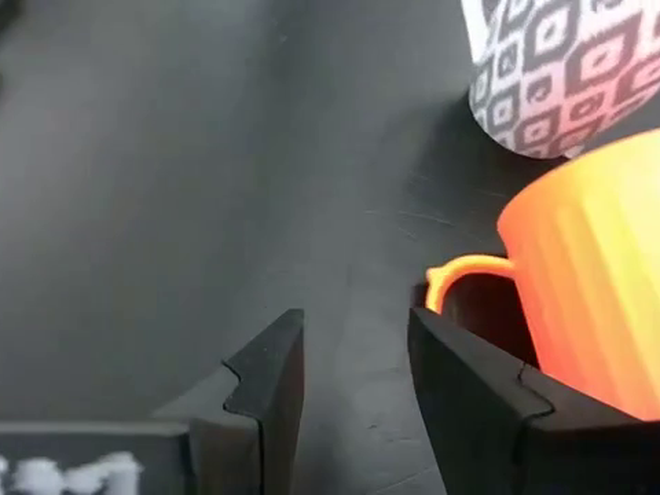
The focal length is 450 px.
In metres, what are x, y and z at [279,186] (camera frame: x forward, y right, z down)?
(0.194, -0.022, -0.027)

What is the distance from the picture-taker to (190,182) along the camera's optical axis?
189mm

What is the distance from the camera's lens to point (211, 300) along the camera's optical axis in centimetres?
16.8

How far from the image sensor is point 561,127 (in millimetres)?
196

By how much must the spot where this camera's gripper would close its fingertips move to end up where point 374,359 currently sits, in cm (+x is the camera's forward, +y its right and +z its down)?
(5.8, 1.1, 2.4)

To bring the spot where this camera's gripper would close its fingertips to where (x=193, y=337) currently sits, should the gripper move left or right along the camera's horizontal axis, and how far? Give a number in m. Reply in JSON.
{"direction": "left", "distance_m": 0.057}

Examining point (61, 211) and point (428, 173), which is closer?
point (61, 211)

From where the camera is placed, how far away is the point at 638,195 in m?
0.124

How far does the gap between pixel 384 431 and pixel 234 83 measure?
17.2cm

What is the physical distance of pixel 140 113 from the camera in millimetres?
201

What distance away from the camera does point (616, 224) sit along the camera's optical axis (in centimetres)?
12.7

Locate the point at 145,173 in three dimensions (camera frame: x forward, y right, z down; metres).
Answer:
(0.188, -0.081, -0.032)

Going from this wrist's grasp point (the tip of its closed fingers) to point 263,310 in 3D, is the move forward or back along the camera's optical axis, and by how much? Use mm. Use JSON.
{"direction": "forward", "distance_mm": 60}

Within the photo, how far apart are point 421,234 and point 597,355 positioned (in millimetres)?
83

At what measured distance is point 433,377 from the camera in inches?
3.41

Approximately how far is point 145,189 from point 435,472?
15.8cm

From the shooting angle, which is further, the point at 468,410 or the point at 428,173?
the point at 428,173

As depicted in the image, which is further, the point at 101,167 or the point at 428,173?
the point at 428,173

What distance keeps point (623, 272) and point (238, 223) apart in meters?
0.135

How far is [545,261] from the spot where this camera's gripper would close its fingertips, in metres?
0.075

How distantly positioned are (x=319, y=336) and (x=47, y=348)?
9.8 cm

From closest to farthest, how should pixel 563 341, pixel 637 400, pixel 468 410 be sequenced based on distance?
pixel 468 410, pixel 637 400, pixel 563 341

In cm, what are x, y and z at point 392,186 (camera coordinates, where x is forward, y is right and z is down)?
(20.2, 2.8, -2.8)

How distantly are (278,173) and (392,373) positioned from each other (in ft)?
0.321

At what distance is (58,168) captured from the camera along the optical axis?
183 mm

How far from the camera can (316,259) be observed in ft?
0.597

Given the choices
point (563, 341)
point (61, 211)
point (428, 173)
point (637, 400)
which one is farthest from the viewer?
point (428, 173)
